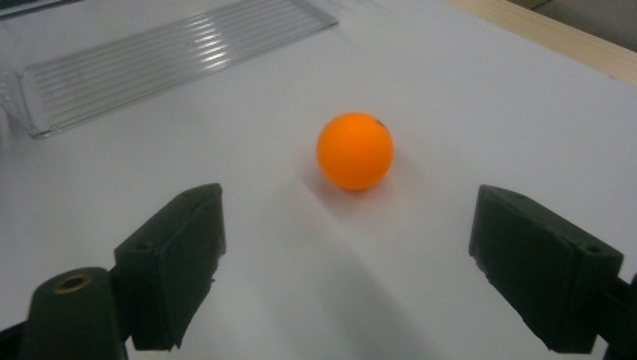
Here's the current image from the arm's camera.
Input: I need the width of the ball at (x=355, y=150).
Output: Around 4.0 centimetres
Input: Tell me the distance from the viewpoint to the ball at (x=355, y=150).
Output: Around 15.8 centimetres
